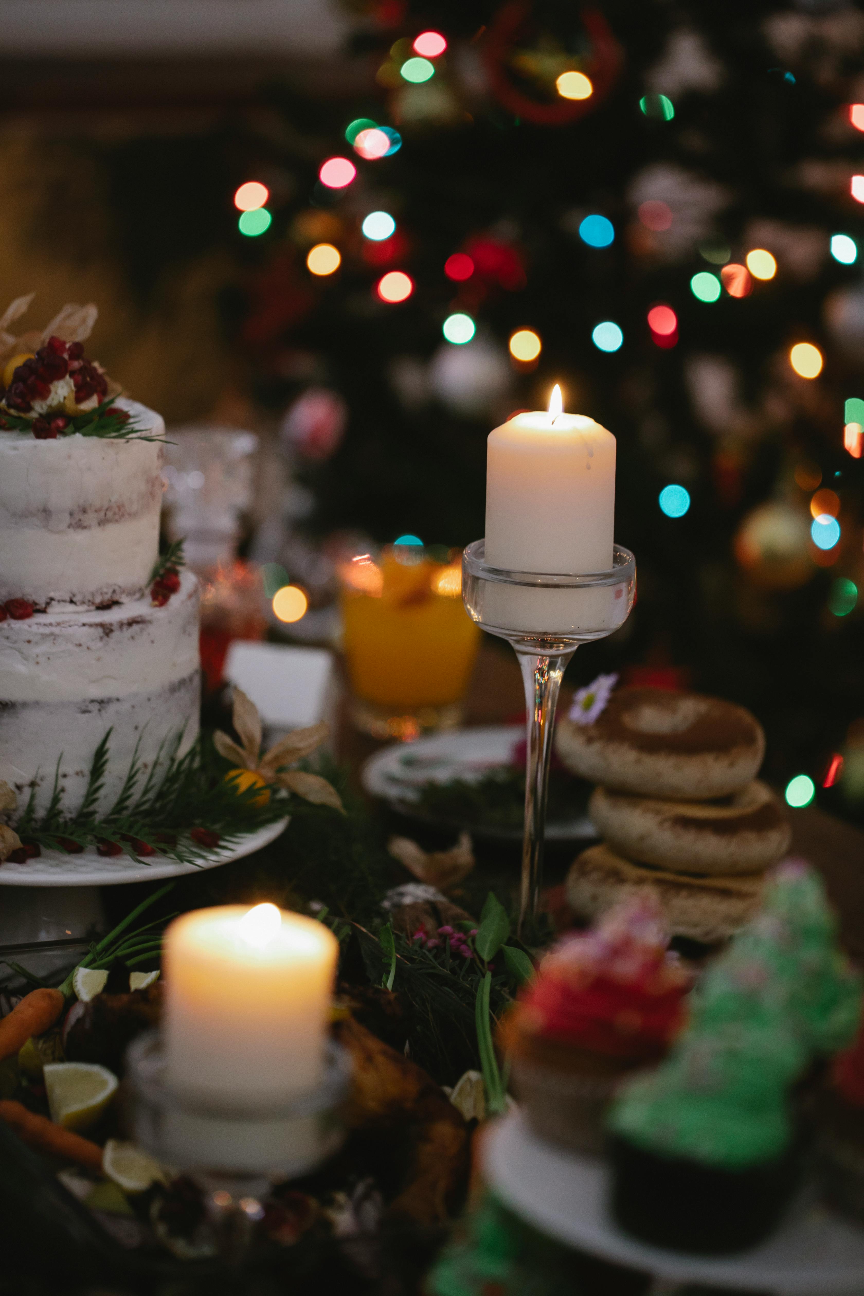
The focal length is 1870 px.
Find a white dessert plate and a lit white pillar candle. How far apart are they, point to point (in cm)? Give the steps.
White dessert plate: at (453, 764), depth: about 114.4 cm
Lit white pillar candle: at (246, 1003), depth: about 58.9 cm
Difference in the image plane: about 8.3 cm
Depth difference = 114.4 - 58.9 = 55.5 cm
Total distance = sqrt(difference in the image plane^2 + depth difference^2) = sqrt(8.3^2 + 55.5^2) = 56.1 cm
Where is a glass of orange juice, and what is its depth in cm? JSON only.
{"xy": [406, 640], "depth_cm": 124.3}
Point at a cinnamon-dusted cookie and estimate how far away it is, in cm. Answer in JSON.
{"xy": [665, 745], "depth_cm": 90.1}
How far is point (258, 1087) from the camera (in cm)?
58.9
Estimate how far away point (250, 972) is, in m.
0.590
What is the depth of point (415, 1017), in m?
0.777
